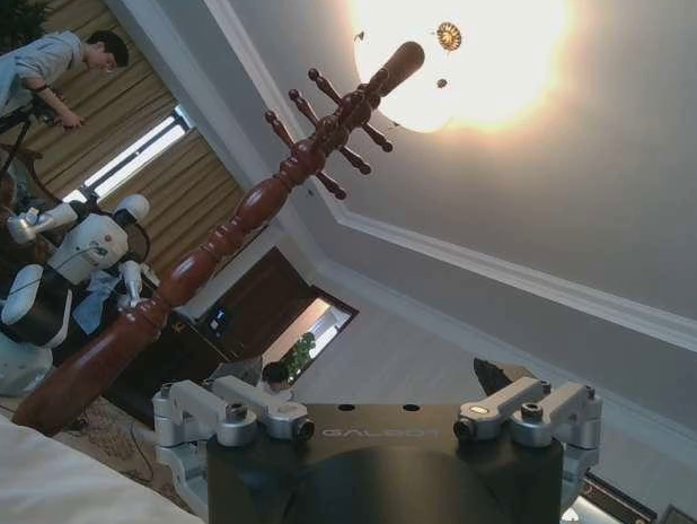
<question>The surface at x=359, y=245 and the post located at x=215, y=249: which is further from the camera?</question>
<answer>When the surface at x=359, y=245 and the post located at x=215, y=249 are compared by camera distance, the farther is the surface at x=359, y=245.</answer>
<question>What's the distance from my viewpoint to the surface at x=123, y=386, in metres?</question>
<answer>The surface at x=123, y=386 lies at roughly 3.273 metres from the camera.</answer>
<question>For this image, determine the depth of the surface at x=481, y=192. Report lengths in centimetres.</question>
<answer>The surface at x=481, y=192 lies at roughly 275.7 centimetres from the camera.</answer>
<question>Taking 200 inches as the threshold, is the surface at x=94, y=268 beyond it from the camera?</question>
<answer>nope</answer>
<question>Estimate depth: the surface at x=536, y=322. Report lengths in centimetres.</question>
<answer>The camera sees the surface at x=536, y=322 at a depth of 314.4 centimetres.</answer>
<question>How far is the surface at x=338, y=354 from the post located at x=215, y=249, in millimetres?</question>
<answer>The distance from the surface at x=338, y=354 to the post located at x=215, y=249 is 3770 millimetres.</answer>
